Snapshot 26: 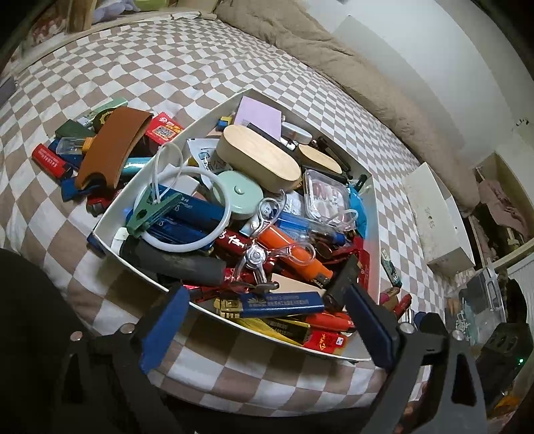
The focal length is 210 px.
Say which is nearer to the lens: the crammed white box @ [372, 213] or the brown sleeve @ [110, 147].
The brown sleeve
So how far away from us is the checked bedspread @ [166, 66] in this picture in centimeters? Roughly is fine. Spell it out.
Twenty-eight centimetres
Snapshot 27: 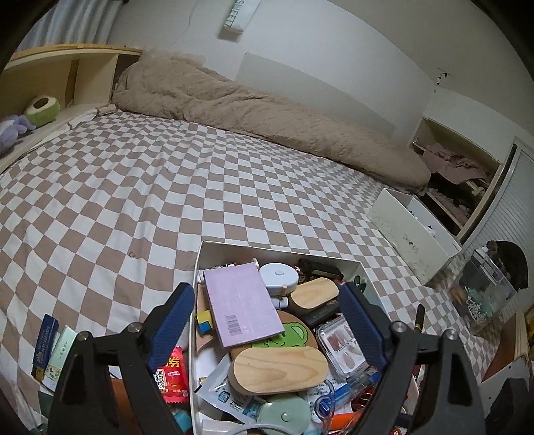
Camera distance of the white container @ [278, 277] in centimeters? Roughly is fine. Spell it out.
Twenty-five centimetres
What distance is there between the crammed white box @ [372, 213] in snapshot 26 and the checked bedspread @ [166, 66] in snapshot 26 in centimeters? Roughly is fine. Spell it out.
Forty-seven centimetres
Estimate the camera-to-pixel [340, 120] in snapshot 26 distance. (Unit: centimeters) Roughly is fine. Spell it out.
Fifty-two centimetres
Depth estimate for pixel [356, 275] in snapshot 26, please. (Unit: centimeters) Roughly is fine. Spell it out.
Twenty-one centimetres
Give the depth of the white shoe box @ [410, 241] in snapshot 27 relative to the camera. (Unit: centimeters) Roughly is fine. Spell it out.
Forty-seven centimetres
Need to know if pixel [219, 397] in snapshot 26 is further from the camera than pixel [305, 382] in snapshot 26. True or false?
False
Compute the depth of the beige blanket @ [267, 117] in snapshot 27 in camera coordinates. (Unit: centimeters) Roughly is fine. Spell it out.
Eighty-four centimetres
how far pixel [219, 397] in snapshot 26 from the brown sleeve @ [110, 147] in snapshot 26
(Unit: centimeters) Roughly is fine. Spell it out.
Twenty-five centimetres
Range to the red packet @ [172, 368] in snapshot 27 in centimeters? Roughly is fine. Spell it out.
Fifteen centimetres
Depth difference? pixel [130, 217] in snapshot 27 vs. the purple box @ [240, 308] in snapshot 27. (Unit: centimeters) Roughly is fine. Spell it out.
Nine centimetres
